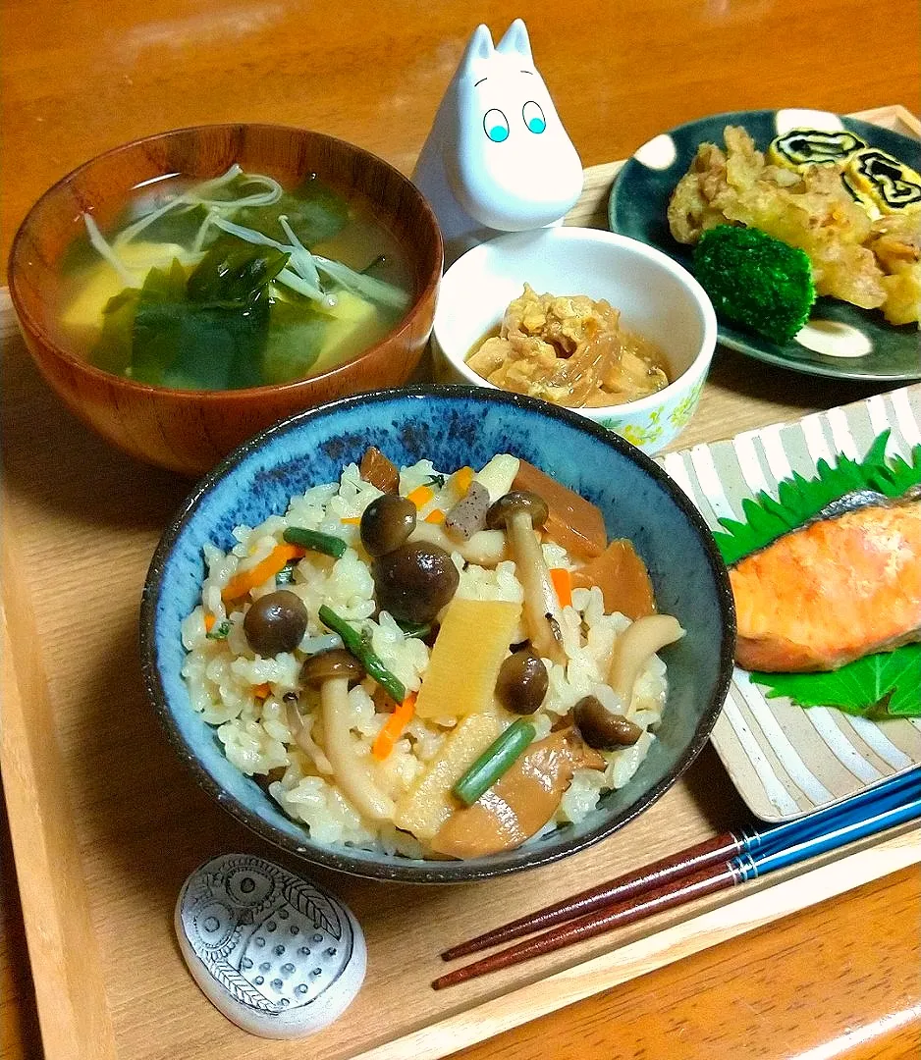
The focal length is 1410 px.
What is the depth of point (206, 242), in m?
0.393
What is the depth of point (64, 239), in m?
0.376
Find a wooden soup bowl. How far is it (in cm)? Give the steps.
Pixel: (214, 410)
Edge pixels: (27, 344), (437, 223)
Size in the image = sqrt((437 - 27)^2 + (344 - 223)^2) = 427 px
Physical size ≈ 10.9 cm
Distance = focal length * physical size / size in the image = 1410 * 10.9 / 427 = 36.0 cm
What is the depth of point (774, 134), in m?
0.493
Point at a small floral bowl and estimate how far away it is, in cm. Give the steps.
Pixel: (598, 278)
Edge pixels: (448, 272), (712, 354)
Size in the image = sqrt((712 - 448)^2 + (354 - 272)^2) = 276 px
Physical size ≈ 8.2 cm
Distance = focal length * physical size / size in the image = 1410 * 8.2 / 276 = 41.9 cm
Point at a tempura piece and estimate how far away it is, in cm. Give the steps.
Pixel: (783, 214)
Edge pixels: (691, 166), (882, 272)
Size in the image = sqrt((882 - 691)^2 + (272 - 166)^2) = 218 px
Physical size ≈ 6.9 cm
Distance = focal length * physical size / size in the image = 1410 * 6.9 / 218 = 44.6 cm
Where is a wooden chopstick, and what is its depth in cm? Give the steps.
Pixel: (609, 891)
Edge pixels: (443, 957), (742, 840)
Size in the image = sqrt((742 - 443)^2 + (957 - 840)^2) = 321 px
Physical size ≈ 7.3 cm
Distance = focal length * physical size / size in the image = 1410 * 7.3 / 321 = 32.1 cm
